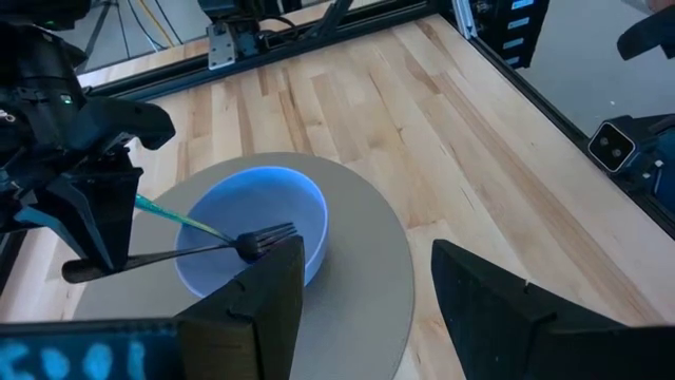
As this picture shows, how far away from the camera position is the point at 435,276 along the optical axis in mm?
103

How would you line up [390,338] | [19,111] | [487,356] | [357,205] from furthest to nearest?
[357,205]
[390,338]
[19,111]
[487,356]

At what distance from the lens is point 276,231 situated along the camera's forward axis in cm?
37.4

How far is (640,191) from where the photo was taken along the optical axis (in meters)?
0.356

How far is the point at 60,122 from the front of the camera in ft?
0.794

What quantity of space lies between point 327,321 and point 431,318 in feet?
0.326

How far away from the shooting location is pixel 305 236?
0.376m

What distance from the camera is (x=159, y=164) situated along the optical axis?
512mm

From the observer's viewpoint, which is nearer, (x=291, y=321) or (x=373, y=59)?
(x=291, y=321)

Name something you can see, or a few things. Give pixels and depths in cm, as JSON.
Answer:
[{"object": "bowl", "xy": [253, 221], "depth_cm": 38.7}, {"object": "dark fork", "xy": [251, 247], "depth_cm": 35.9}]

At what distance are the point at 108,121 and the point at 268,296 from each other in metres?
0.213

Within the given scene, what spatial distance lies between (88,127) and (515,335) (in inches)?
10.24

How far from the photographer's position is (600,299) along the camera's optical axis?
303 millimetres

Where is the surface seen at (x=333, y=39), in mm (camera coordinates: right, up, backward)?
(-13, 284, -629)

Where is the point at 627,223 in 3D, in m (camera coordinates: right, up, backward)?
(0.289, -0.030, -0.341)

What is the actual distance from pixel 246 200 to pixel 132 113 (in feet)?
0.526

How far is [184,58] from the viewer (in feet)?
2.225

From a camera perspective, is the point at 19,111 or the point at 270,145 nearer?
the point at 19,111
